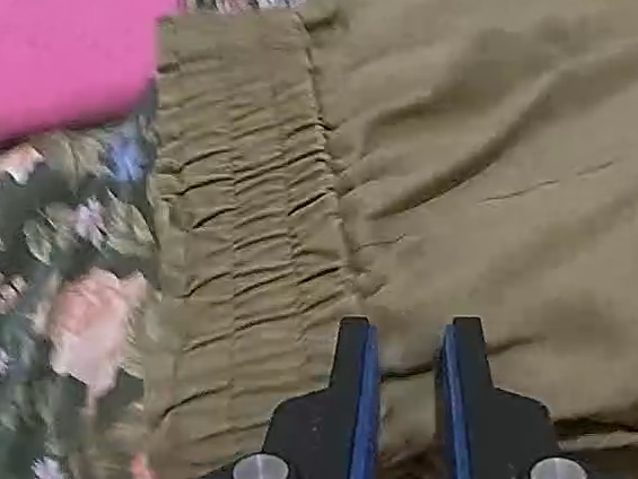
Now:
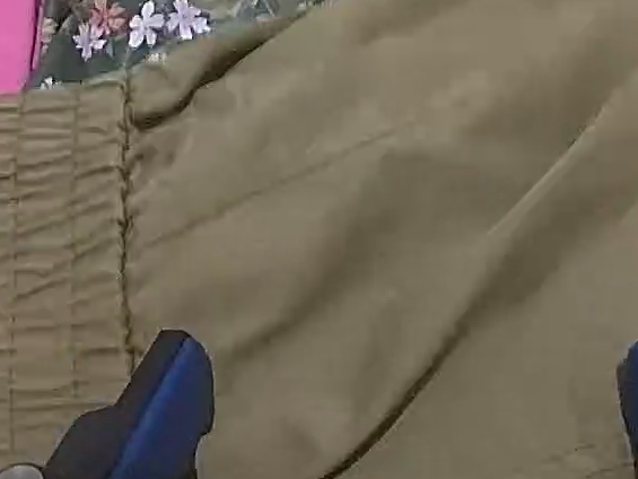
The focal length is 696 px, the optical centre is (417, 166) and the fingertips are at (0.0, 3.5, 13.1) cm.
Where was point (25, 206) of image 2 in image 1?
[233, 69]
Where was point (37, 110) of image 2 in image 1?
[228, 23]
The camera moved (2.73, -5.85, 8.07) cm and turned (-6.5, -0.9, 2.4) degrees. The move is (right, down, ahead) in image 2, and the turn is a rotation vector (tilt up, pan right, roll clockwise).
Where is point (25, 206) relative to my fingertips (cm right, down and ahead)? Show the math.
Same point in image 1: (233, 69)
Lens distortion: too large to triangulate
Depth ≈ 14.3 cm
Right of the camera ≈ -9.1 cm
Down from the camera ≈ 0.9 cm
From the fingertips = (right, down, depth) - fingertips = (-9.1, 0.9, 14.3) - (0.0, 3.5, 13.1) = (-9.1, -2.6, 1.2) cm
Between the fingers? no
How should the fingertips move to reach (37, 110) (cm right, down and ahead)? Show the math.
Same point in image 1: (228, 23)
Lens distortion: too large to triangulate
Depth ≈ 16.2 cm
Right of the camera ≈ -9.9 cm
Down from the camera ≈ -1.5 cm
From the fingertips = (right, down, depth) - fingertips = (-9.9, -1.5, 16.2) - (0.0, 3.5, 13.1) = (-9.9, -5.0, 3.1) cm
Between the fingers? no
